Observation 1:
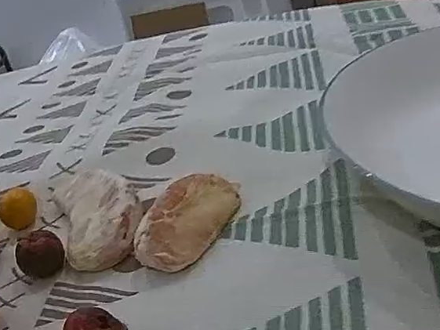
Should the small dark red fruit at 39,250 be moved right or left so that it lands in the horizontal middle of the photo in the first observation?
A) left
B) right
B) right
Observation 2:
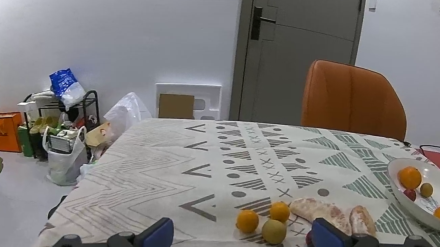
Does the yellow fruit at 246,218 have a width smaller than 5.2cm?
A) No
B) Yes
B) Yes
